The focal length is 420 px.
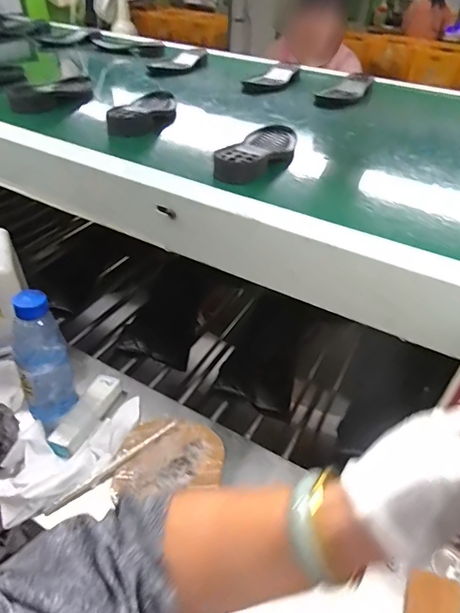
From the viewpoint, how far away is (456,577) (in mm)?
489

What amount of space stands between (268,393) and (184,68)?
0.775 metres

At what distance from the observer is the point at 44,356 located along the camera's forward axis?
0.583 meters

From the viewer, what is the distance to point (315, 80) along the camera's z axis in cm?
92.4

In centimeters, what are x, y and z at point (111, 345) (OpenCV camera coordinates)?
(-22.6, 7.4, 79.6)

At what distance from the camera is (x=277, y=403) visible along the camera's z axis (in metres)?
0.829

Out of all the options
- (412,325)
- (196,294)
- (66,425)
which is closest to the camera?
(412,325)

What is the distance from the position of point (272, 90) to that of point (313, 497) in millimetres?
862

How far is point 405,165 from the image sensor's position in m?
0.585

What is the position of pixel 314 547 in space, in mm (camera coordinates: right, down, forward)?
(53, 151, 261)

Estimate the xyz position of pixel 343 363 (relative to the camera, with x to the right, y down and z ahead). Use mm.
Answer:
(286, 144, 1052)

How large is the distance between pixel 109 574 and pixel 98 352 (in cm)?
56.0

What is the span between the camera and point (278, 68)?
3.138 feet

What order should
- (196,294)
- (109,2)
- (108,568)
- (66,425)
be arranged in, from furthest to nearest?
(109,2) → (196,294) → (66,425) → (108,568)

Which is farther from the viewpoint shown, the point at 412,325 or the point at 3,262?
the point at 3,262

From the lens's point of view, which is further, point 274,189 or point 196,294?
point 196,294

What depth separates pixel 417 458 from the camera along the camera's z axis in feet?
0.792

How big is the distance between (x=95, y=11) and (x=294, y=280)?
1817 millimetres

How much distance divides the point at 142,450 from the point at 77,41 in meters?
1.156

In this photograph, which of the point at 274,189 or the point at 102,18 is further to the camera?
the point at 102,18

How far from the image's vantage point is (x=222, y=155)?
520mm

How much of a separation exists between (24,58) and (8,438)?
60.51 inches

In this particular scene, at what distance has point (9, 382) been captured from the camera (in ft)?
2.223
